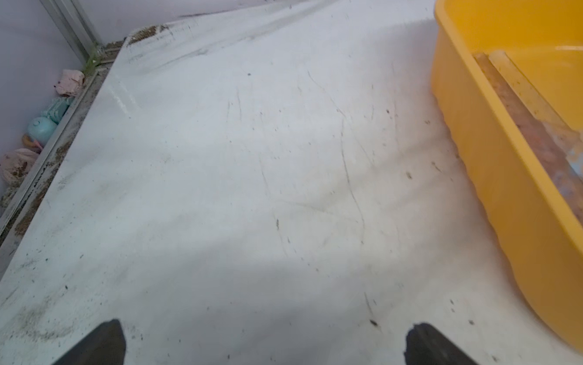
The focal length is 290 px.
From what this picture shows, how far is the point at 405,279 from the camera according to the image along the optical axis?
6.83 inches

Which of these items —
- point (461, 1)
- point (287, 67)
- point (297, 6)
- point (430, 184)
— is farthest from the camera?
point (297, 6)

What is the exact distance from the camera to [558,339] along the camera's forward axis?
0.152 meters

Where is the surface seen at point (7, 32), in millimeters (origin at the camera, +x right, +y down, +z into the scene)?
(-322, -160, 304)

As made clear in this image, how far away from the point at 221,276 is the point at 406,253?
114mm

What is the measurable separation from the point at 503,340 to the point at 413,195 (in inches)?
3.28

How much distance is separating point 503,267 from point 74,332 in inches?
9.95

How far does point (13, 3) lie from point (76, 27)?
0.074m

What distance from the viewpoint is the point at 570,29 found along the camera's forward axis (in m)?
0.250

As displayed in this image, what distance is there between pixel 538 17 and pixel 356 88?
0.478 feet

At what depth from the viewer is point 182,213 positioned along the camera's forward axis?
214mm

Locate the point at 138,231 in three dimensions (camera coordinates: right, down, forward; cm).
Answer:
(-11.3, 3.3, 20.9)

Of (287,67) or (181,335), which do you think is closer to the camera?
(181,335)

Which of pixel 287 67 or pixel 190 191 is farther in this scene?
pixel 287 67

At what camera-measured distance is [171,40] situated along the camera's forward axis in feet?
1.169

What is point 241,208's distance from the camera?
0.692 ft

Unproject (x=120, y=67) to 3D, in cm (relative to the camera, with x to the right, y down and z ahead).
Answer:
(-20.8, -13.0, 33.8)

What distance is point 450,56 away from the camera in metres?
0.190

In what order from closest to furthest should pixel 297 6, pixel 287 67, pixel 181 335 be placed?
pixel 181 335 < pixel 287 67 < pixel 297 6

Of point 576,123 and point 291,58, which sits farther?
point 291,58

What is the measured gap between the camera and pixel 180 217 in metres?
0.213

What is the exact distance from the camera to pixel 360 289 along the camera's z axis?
0.173 meters

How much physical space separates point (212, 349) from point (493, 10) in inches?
11.98
